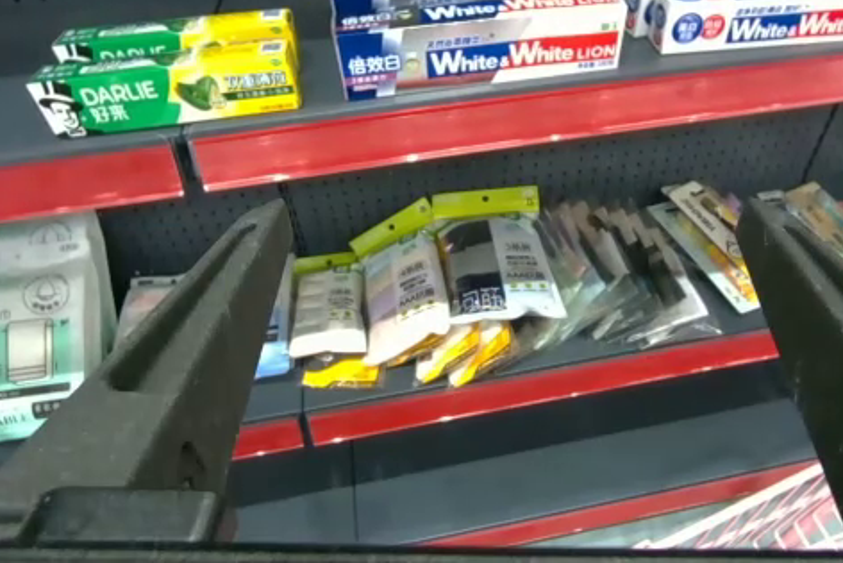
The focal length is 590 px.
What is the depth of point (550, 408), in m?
1.140
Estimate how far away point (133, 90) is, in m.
0.440
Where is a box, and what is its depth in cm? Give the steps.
Position in the image: (522, 36)
Endpoints: (339, 59), (623, 25)
Span in pixels = √((623 − 339)² + (59 − 25)²) = 286 px
Physical span ≈ 22.7 cm
Depth = focal length × physical span ÷ span in pixels = 590 × 22.7 ÷ 286 = 46.8 cm
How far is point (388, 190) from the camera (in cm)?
88.3
